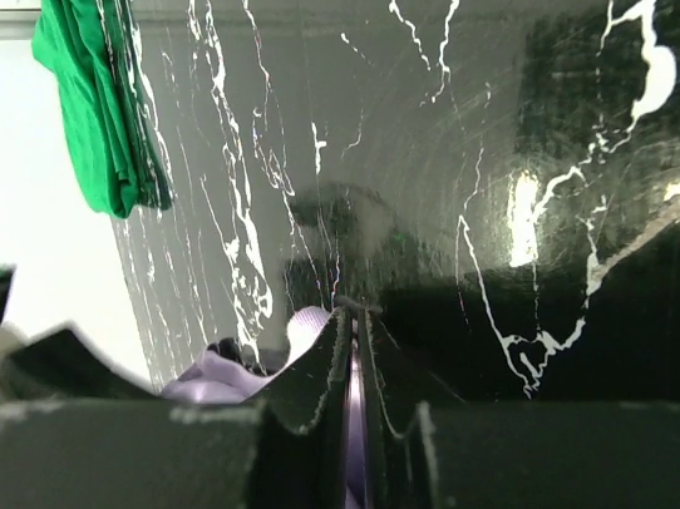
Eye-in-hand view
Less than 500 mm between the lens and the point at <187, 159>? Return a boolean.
True

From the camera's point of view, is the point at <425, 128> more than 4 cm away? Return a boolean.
True

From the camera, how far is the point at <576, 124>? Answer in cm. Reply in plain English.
The z-distance from the camera to the point at <576, 124> is 8.0 cm.

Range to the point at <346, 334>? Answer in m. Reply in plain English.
In camera coordinates, the point at <346, 334> has a depth of 0.129 m.

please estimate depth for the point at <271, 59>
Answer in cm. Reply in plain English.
The z-distance from the camera to the point at <271, 59> is 16.7 cm.

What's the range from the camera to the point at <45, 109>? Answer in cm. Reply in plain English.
From the lens, the point at <45, 109> is about 64.8 cm away.

